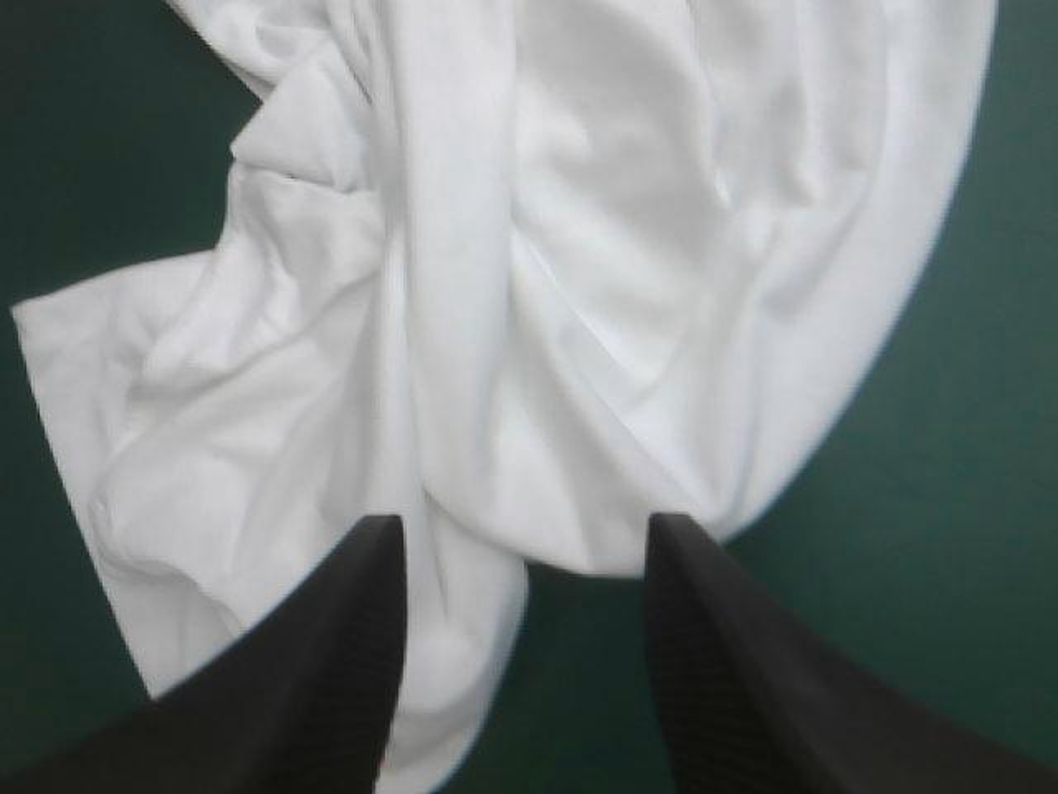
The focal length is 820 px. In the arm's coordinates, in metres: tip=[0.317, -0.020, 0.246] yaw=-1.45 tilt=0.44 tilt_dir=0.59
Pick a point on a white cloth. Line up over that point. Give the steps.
White cloth: pixel (559, 268)
Spot straight below the gripper: (614, 475)
Offset right in the picture ≈ -0.017 m
Offset up in the picture ≈ 0.064 m
Picture right, in the arm's axes = (cos(yaw), sin(yaw)) = (cos(-1.45), sin(-1.45)) = (0.121, -0.993)
Picture up, in the arm's axes = (-sin(yaw), cos(yaw)) = (0.993, 0.121)
Move = offset right × picture right + offset up × picture up = -0.017 × (0.121, -0.993) + 0.064 × (0.993, 0.121) = (0.061, 0.025) m
Target = tip + move = (0.317, -0.020) + (0.061, 0.025) = (0.378, 0.005) m
Length of the move = √(0.061² + 0.025²) = 0.066 m
Already lined up (within 0.02 m)? 0.066 ≥ 0.02, so no
